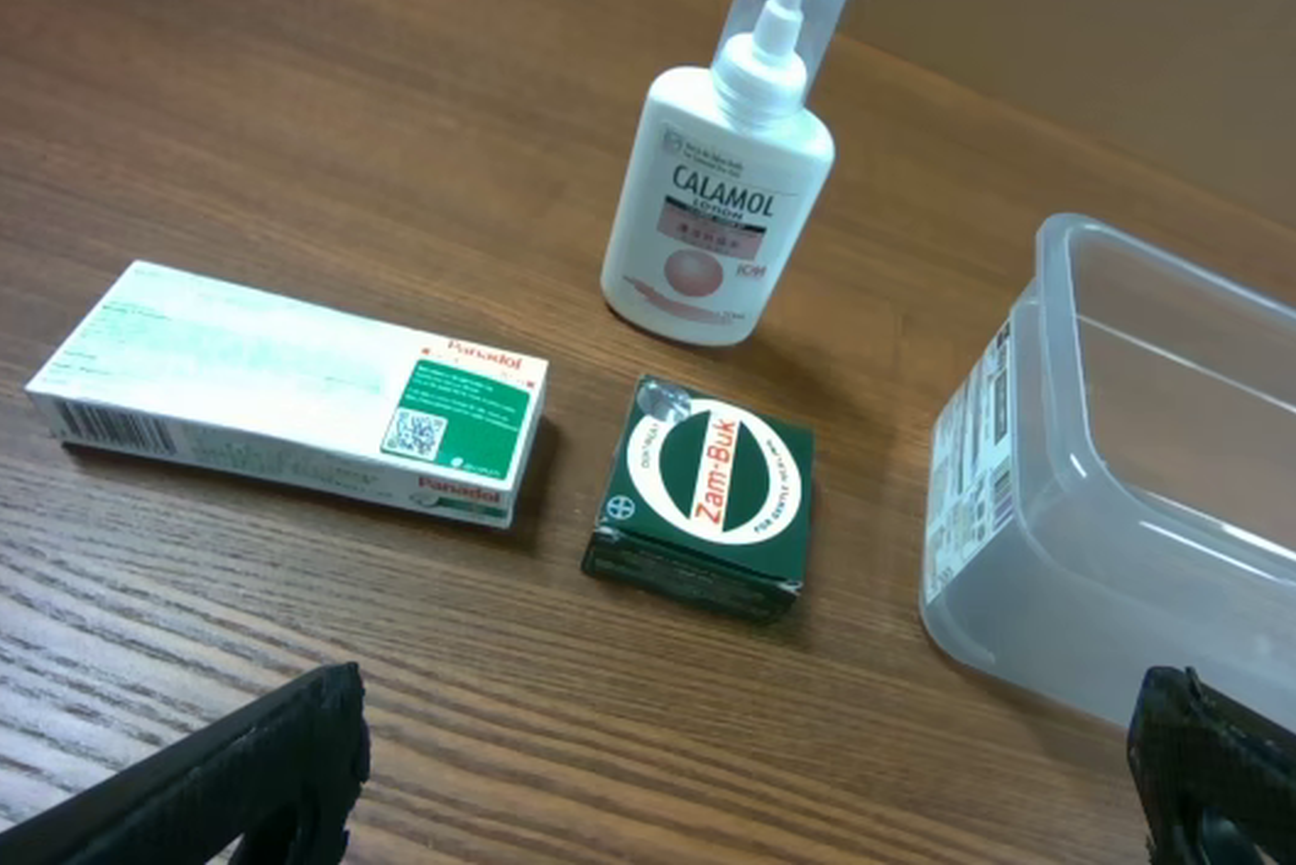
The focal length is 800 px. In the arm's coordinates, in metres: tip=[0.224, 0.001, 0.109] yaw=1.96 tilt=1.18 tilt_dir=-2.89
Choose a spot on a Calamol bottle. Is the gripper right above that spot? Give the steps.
Calamol bottle: pixel (733, 150)
Going straight down, the gripper lands: below the image
Offset right in the image ≈ 0.006 m
Offset up in the image ≈ 0.186 m
Image right, in the arm's axes = (cos(yaw), sin(yaw)) = (cos(1.96), sin(1.96)) = (-0.379, 0.925)
Image up, in the arm's axes = (-sin(yaw), cos(yaw)) = (-0.925, -0.379)
Move = offset right × image right + offset up × image up = 0.006 × (-0.379, 0.925) + 0.186 × (-0.925, -0.379) = (-0.174, -0.065) m
Target = tip + move = (0.224, 0.001) + (-0.174, -0.065) = (0.050, -0.064) m
Distance to move = √((-0.174)² + (-0.065)²) = 0.186 m
Lined up (within 0.02 m)? 0.186 ≥ 0.02, so no
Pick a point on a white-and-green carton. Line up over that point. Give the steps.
White-and-green carton: pixel (221, 376)
Going straight down, the gripper lands: below the image
Offset right in the image ≈ -0.115 m
Offset up in the image ≈ 0.108 m
Image right, in the arm's axes = (cos(yaw), sin(yaw)) = (cos(1.96), sin(1.96)) = (-0.379, 0.925)
Image up, in the arm's axes = (-sin(yaw), cos(yaw)) = (-0.925, -0.379)
Move = offset right × image right + offset up × image up = -0.115 × (-0.379, 0.925) + 0.108 × (-0.925, -0.379) = (-0.056, -0.147) m
Target = tip + move = (0.224, 0.001) + (-0.056, -0.147) = (0.168, -0.146) m
Distance to move = √((-0.056)² + (-0.147)²) = 0.157 m
Lined up to begin with (within 0.02 m)? 0.157 ≥ 0.02, so no
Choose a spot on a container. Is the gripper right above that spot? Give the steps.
Container: pixel (1233, 501)
Going straight down, the gripper lands: below the image
Offset right in the image ≈ 0.251 m
Offset up in the image ≈ 0.158 m
Image right, in the arm's axes = (cos(yaw), sin(yaw)) = (cos(1.96), sin(1.96)) = (-0.379, 0.925)
Image up, in the arm's axes = (-sin(yaw), cos(yaw)) = (-0.925, -0.379)
Move = offset right × image right + offset up × image up = 0.251 × (-0.379, 0.925) + 0.158 × (-0.925, -0.379) = (-0.241, 0.172) m
Target = tip + move = (0.224, 0.001) + (-0.241, 0.172) = (-0.017, 0.173) m
Distance to move = √((-0.241)² + 0.172²) = 0.296 m
Lined up (within 0.02 m)? 0.296 ≥ 0.02, so no
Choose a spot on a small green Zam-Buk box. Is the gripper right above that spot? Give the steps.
Small green Zam-Buk box: pixel (706, 508)
Going straight down, the gripper lands: below the image
Offset right in the image ≈ 0.020 m
Offset up in the image ≈ 0.096 m
Image right, in the arm's axes = (cos(yaw), sin(yaw)) = (cos(1.96), sin(1.96)) = (-0.379, 0.925)
Image up, in the arm's axes = (-sin(yaw), cos(yaw)) = (-0.925, -0.379)
Move = offset right × image right + offset up × image up = 0.020 × (-0.379, 0.925) + 0.096 × (-0.925, -0.379) = (-0.096, -0.018) m
Target = tip + move = (0.224, 0.001) + (-0.096, -0.018) = (0.128, -0.017) m
Distance to move = √((-0.096)² + (-0.018)²) = 0.098 m
Lined up (within 0.02 m)? 0.098 ≥ 0.02, so no
